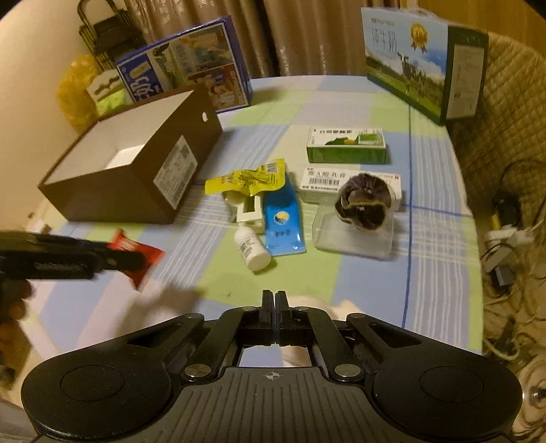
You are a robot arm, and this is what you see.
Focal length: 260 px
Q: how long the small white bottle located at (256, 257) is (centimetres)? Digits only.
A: 5.4
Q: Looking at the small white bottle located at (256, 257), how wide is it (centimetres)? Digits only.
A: 2.4
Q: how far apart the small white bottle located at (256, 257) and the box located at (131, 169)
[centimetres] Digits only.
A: 19.0
